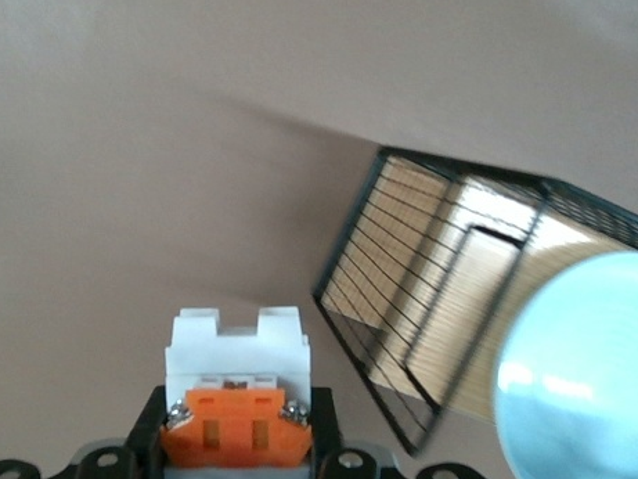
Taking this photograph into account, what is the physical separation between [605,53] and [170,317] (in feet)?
1.55

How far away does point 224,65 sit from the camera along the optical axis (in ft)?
1.47

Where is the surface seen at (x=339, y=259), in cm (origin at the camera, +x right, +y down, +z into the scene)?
(1.8, 1.9, 50.2)

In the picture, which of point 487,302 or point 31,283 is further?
point 31,283

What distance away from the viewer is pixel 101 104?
0.44 m

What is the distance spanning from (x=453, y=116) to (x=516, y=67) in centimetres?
7.3

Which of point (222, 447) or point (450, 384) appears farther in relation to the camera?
point (450, 384)

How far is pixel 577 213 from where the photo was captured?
362mm

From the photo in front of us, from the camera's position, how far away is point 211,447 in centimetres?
13.2

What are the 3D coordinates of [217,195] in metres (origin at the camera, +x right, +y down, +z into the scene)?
(-0.091, -0.039, 0.473)

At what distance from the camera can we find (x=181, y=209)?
1.541 feet

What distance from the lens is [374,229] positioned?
1.593ft

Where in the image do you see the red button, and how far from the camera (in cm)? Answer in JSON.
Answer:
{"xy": [240, 411], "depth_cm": 13.1}

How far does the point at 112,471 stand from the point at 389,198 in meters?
0.39

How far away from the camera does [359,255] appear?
1.619ft

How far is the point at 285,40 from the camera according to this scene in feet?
1.49

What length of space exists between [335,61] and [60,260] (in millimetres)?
300

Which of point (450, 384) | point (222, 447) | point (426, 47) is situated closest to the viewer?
point (222, 447)
